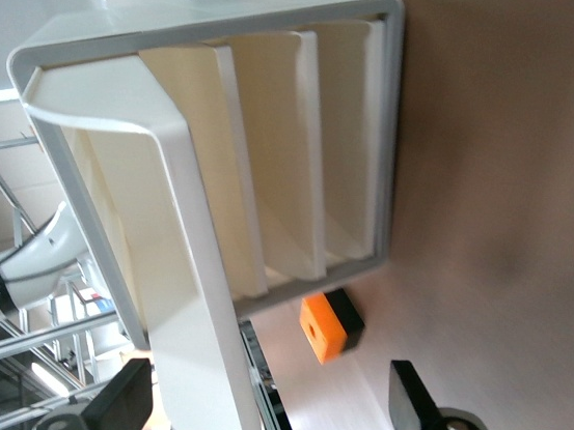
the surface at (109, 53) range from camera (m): 0.27
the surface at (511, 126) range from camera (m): 0.27
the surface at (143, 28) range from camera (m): 0.28
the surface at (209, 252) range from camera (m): 0.22
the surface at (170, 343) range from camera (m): 0.35
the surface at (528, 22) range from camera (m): 0.24
